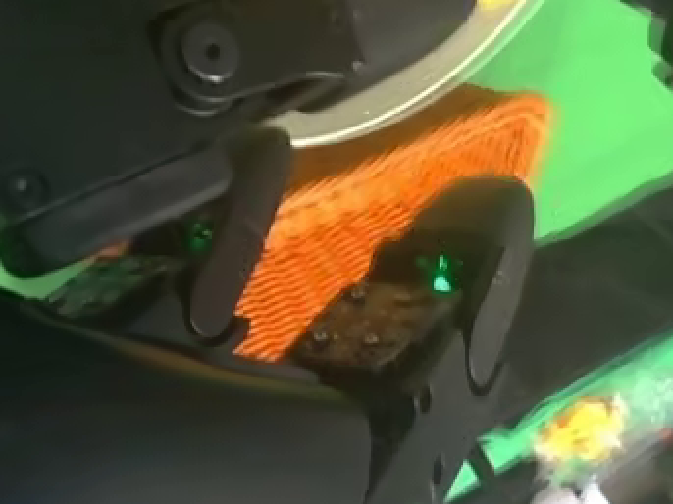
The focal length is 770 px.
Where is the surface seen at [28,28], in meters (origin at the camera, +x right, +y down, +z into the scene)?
(-0.029, -0.021, 0.073)

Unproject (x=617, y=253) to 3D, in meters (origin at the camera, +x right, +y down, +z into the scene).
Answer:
(0.409, 0.003, 1.092)

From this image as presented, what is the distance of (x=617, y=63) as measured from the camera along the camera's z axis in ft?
1.975

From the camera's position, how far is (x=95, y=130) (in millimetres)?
76

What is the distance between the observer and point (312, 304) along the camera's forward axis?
1.767ft

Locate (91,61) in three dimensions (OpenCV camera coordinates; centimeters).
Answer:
(-2.4, -1.9, 7.6)

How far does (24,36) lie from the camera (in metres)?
0.073

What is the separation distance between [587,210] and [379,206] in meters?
0.343

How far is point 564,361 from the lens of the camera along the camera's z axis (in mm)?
1008

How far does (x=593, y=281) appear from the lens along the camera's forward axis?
107.0 centimetres

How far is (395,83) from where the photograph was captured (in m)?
0.350

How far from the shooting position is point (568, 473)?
112.0 centimetres

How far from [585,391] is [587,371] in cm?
4.8

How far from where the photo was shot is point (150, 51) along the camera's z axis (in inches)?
3.14

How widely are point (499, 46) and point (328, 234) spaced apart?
176 millimetres
